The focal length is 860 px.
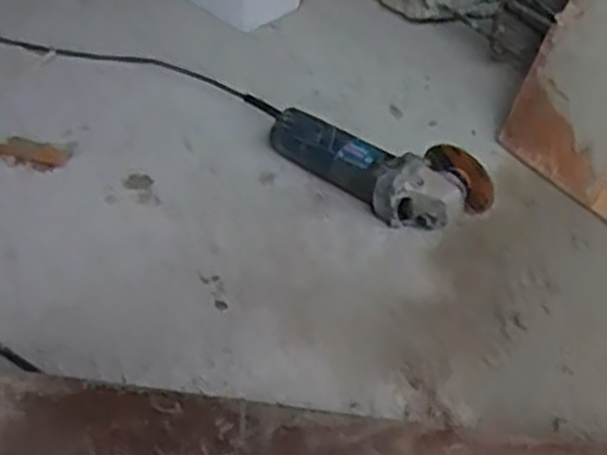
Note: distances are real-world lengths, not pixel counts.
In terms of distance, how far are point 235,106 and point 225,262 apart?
0.279 metres

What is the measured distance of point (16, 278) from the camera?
89.7cm

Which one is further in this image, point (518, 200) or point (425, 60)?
point (425, 60)

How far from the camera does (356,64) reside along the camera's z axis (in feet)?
4.049

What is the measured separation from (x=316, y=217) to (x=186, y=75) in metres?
0.320

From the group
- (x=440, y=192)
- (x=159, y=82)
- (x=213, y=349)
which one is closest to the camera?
(x=213, y=349)

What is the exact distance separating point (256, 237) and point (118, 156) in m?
0.222

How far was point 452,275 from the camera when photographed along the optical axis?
0.937 metres

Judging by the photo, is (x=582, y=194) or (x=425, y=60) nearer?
(x=582, y=194)

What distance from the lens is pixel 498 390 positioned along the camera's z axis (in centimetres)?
82.5

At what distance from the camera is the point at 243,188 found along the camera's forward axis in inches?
40.12

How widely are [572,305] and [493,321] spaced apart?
8.6cm

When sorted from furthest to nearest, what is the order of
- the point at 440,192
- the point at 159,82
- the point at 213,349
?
the point at 159,82 → the point at 440,192 → the point at 213,349

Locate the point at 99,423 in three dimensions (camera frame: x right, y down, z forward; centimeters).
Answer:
(-15.7, 15.1, 66.6)

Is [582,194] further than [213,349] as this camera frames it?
Yes

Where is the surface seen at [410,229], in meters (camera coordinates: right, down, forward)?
(0.121, 0.002, 0.975)

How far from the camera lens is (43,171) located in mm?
1014

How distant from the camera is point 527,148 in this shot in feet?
3.486

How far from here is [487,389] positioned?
0.825m

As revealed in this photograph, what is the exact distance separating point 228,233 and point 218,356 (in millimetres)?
178

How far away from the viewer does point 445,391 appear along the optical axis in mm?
825

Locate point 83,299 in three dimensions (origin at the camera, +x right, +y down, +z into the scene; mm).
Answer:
(-223, 73, 875)

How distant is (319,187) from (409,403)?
314 millimetres
